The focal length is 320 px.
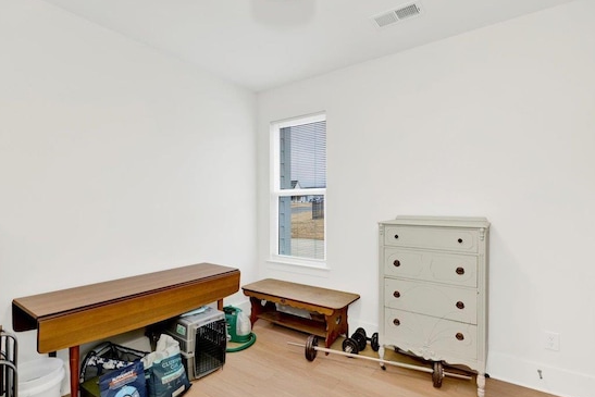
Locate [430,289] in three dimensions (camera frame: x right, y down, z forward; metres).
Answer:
(0.98, 0.68, 2.36)

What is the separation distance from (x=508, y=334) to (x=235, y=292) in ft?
7.22

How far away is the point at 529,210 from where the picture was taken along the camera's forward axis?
2.33 metres

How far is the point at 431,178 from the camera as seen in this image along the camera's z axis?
2.73m

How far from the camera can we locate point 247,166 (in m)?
3.74

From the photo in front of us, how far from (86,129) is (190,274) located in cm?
137

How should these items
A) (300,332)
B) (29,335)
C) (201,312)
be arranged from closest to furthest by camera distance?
1. (29,335)
2. (201,312)
3. (300,332)

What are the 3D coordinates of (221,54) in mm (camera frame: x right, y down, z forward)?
(-694, -1301, 2925)

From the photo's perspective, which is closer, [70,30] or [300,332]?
[70,30]

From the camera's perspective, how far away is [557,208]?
2.24m

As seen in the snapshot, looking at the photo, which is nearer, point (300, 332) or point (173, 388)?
point (173, 388)

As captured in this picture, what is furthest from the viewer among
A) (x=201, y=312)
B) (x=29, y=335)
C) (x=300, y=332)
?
(x=300, y=332)

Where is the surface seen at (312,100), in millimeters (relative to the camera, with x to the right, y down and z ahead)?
(159, -1035, 3421)

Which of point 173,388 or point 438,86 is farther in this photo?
point 438,86

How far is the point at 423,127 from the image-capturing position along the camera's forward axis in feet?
9.09

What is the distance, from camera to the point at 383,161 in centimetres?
298

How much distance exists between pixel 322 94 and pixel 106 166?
83.9 inches

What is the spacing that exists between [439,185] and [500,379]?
5.04 feet

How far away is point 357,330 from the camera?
2944 millimetres

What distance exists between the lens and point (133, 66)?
265 centimetres

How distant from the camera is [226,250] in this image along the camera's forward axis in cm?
347

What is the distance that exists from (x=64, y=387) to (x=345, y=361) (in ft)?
6.85

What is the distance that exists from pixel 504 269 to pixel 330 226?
5.01 feet
